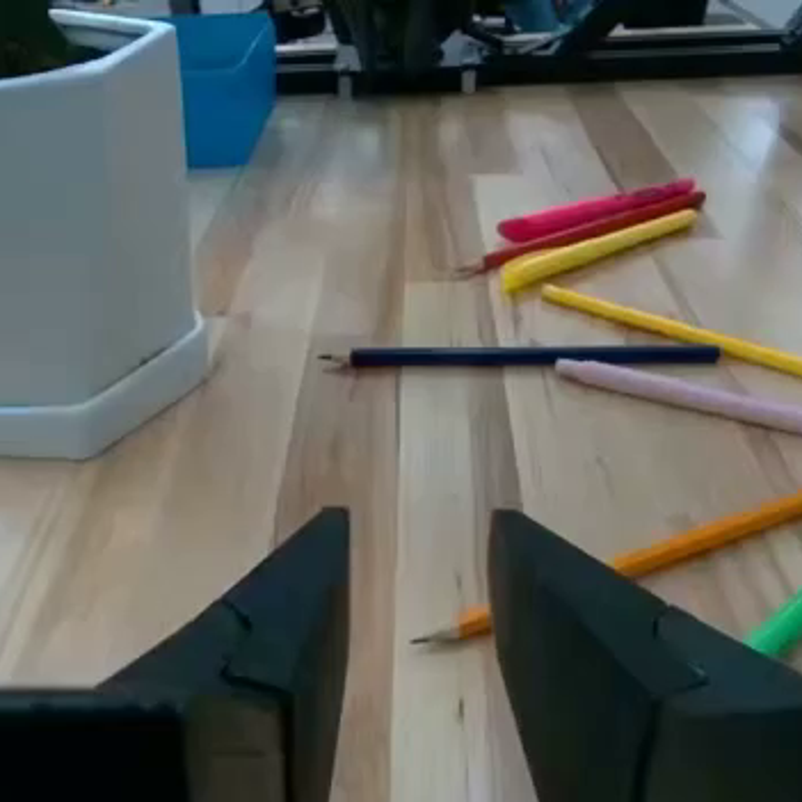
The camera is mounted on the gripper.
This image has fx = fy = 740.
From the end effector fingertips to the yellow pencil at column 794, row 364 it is 27.0 centimetres.
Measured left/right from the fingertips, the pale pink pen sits 15.2 centimetres right.
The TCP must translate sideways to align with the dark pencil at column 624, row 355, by 10.4 centimetres right.
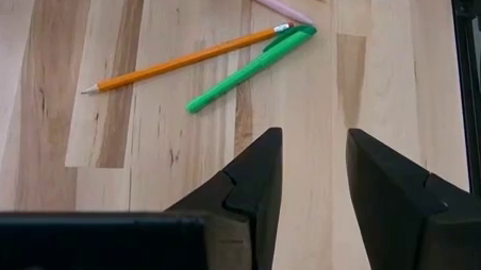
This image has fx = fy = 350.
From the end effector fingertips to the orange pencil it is 23.8 centimetres.
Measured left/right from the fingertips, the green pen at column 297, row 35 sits 0.3 centimetres left.
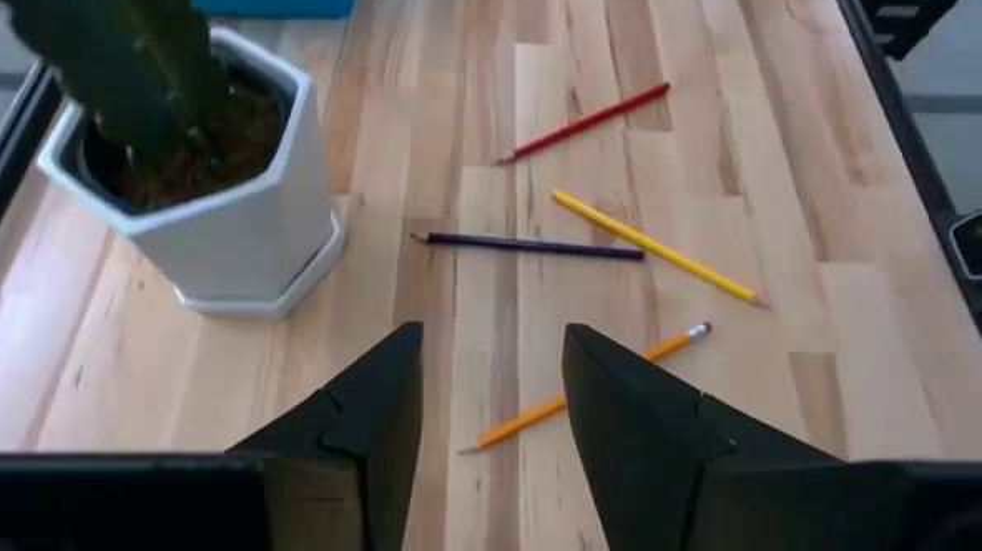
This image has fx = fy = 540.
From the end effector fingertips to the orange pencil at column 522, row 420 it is 25.5 centimetres.
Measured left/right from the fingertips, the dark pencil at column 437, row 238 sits 2.3 centimetres left.
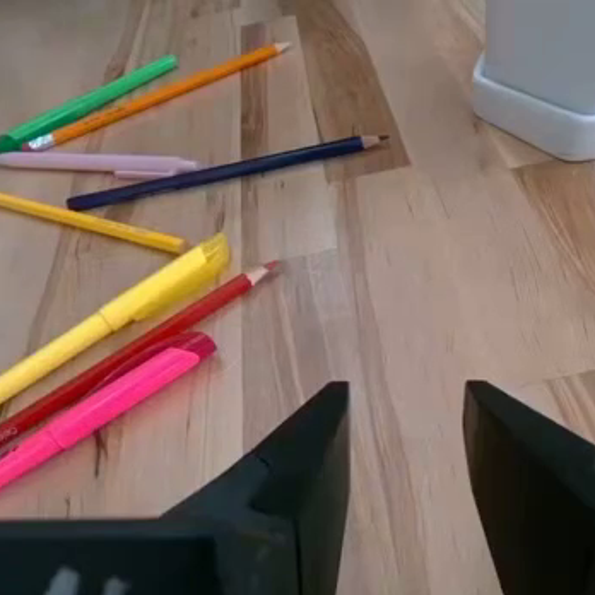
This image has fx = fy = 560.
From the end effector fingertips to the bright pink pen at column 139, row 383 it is 12.8 centimetres.
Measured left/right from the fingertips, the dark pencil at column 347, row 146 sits 1.7 centimetres left.
